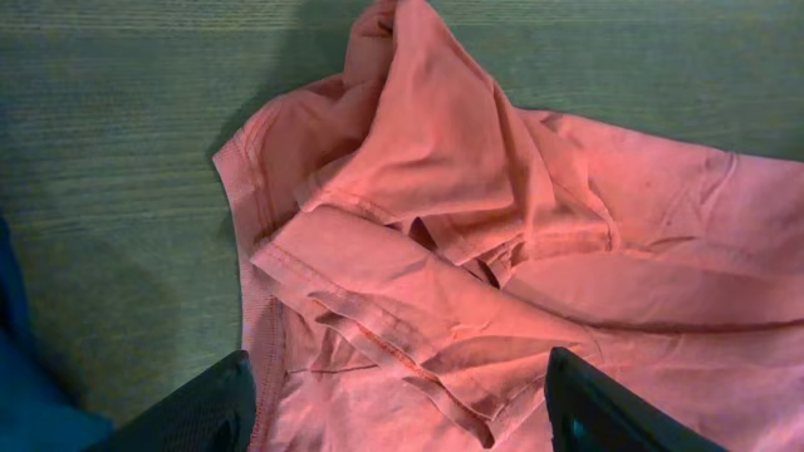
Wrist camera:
Question: What's the along-axis gap between the gripper tips and the cloth seen at (472,231)? Roughly is fine.
Answer: 139 mm

Question: Is my end effector aligned on the cloth seen at (472,231) inside 20 mm? Yes or no?
Answer: No

